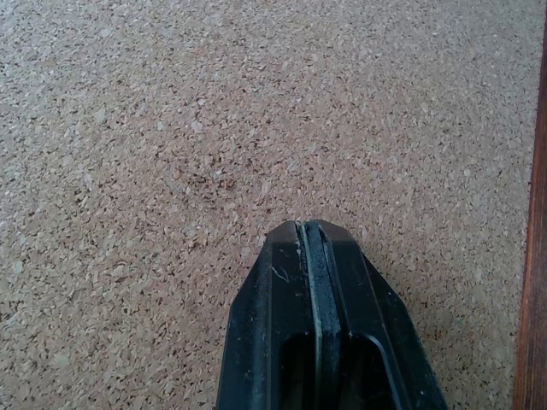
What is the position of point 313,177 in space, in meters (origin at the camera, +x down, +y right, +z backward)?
(-0.010, 0.014, -0.116)

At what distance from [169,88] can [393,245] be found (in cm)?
9.6

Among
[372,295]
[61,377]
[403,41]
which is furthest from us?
[403,41]

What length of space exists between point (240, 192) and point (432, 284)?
68 mm

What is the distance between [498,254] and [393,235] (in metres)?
0.037

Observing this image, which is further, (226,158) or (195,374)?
(226,158)

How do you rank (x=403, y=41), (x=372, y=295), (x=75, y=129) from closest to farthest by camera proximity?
(x=372, y=295), (x=75, y=129), (x=403, y=41)

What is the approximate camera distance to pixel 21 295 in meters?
0.092

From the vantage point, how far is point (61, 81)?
0.118 m

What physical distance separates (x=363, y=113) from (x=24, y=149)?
11.8 cm

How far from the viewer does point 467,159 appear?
125 mm

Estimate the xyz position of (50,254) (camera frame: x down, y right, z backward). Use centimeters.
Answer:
(1.4, -6.4, -9.7)

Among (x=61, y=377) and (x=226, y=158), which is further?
(x=226, y=158)

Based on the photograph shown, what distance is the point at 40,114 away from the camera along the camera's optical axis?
4.45 inches

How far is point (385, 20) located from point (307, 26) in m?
0.036

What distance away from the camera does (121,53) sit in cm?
12.6

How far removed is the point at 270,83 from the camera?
128 mm

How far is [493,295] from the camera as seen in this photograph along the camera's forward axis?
10.8cm

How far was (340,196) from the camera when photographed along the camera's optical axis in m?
0.114

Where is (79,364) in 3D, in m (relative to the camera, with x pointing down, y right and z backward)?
(0.041, -0.051, -0.088)

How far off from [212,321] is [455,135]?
0.112 meters

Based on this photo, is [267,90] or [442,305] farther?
[267,90]

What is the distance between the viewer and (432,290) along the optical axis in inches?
4.17
